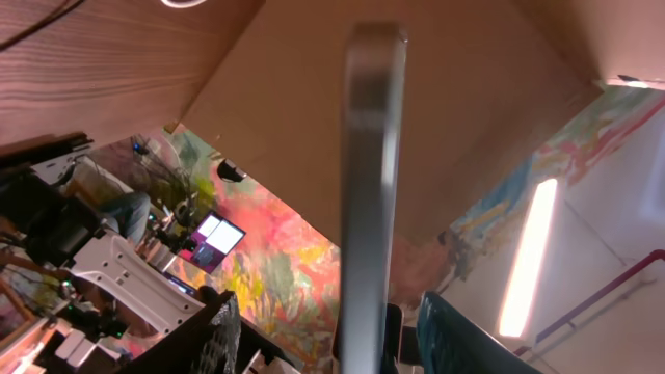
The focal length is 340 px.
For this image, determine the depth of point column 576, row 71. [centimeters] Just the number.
84.3
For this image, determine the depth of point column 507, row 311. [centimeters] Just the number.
235.9
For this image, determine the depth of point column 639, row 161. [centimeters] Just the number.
232.8
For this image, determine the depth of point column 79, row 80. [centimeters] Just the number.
44.8
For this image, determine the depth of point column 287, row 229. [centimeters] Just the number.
264.0
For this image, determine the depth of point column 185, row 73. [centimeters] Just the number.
73.0
